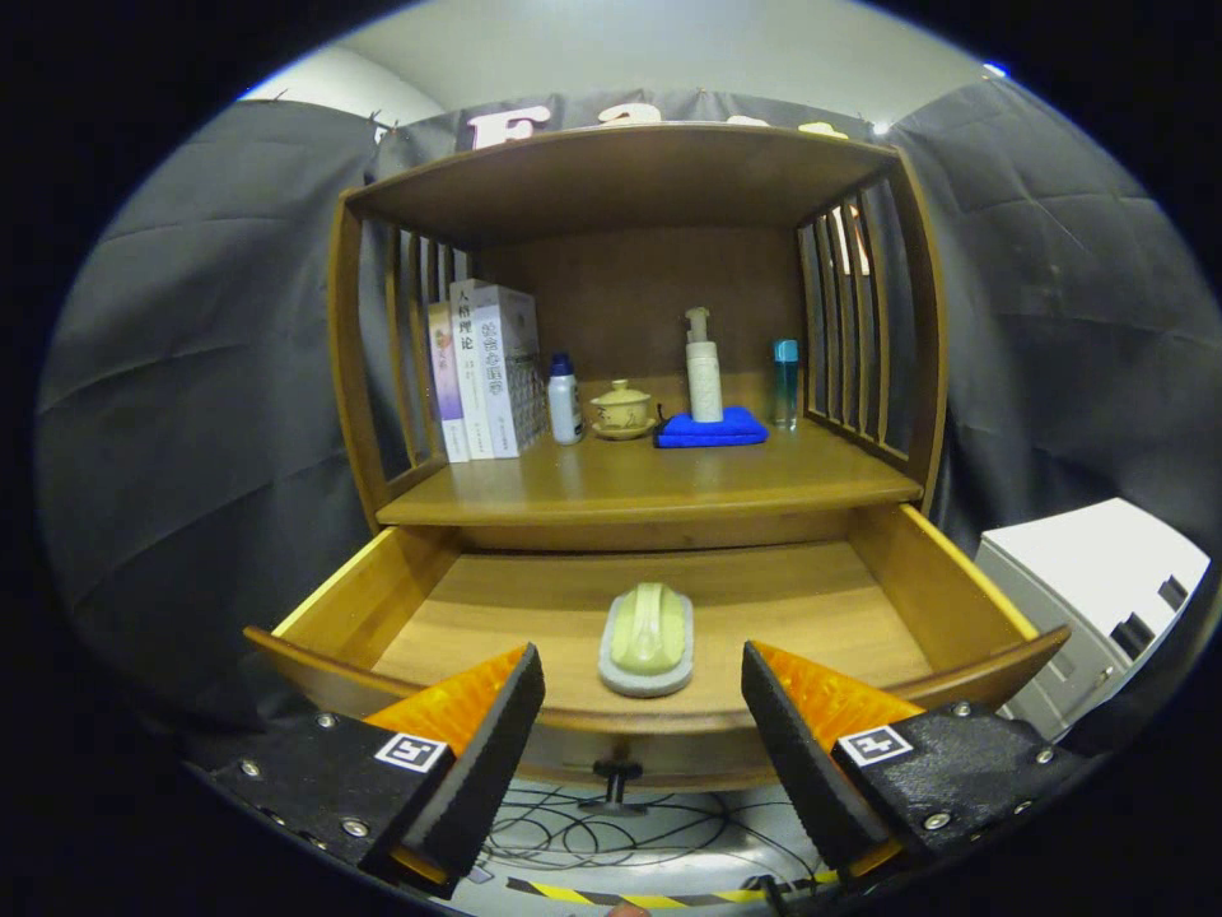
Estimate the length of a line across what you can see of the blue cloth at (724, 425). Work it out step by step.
Real size ≈ 12.9 cm
Edge pixels: (660, 430), (760, 423)
Size in pixels = √((760 − 660)² + (430 − 423)²) = 100 px
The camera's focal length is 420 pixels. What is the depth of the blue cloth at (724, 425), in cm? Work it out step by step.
Distance = focal length × real size ÷ size in pixels = 420 × 12.9 ÷ 100 = 54.2 cm
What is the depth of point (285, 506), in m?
0.693
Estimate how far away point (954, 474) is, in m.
0.946
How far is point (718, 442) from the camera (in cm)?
50.0
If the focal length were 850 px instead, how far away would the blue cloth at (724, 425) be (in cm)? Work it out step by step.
Distance = focal length × real size ÷ size in pixels = 850 × 12.9 ÷ 100 = 109.7 cm
